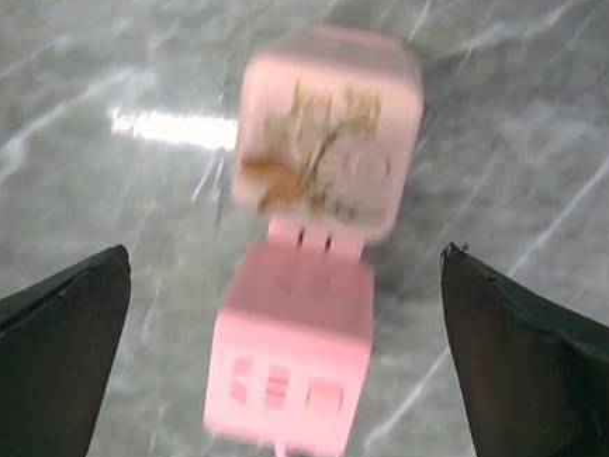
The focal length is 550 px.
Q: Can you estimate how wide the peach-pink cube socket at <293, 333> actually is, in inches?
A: About 2.3 in, judging by the image.
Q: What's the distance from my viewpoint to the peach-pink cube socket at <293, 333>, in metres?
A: The depth is 0.199 m.
